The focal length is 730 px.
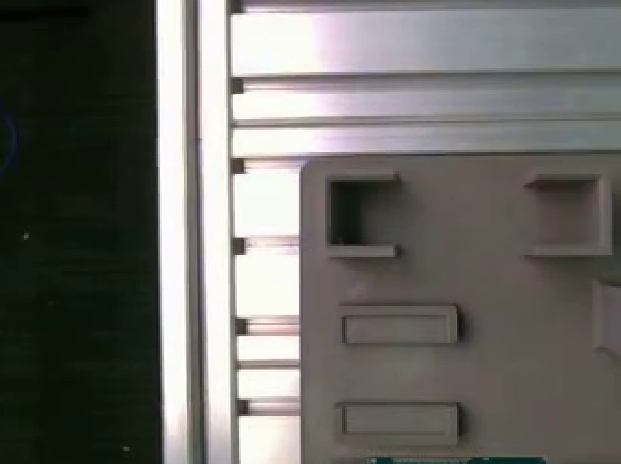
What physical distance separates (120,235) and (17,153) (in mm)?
225

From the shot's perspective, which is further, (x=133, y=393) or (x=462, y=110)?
(x=133, y=393)

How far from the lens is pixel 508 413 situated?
0.340 m

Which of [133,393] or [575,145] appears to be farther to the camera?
[133,393]

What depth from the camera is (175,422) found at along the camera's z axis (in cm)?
37.1

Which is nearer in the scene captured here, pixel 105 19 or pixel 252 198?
pixel 252 198

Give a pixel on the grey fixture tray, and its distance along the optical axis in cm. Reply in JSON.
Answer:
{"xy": [563, 334], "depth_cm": 33.7}

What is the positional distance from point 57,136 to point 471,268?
1082 mm

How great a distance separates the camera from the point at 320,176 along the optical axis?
31.8cm

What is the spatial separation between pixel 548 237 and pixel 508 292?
0.108 feet

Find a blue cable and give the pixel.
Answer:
(13, 134)

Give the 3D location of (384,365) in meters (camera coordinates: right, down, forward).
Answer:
(0.036, 0.065, 0.349)

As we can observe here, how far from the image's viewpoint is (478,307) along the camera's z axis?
0.343 m

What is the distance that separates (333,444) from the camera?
1.153ft

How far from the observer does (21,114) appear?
129.8 centimetres

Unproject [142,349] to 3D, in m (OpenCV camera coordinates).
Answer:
(-0.275, 0.196, 1.258)

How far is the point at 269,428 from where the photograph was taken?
0.365 m

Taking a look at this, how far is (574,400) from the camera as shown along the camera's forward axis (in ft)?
1.102

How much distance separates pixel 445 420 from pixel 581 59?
188 millimetres
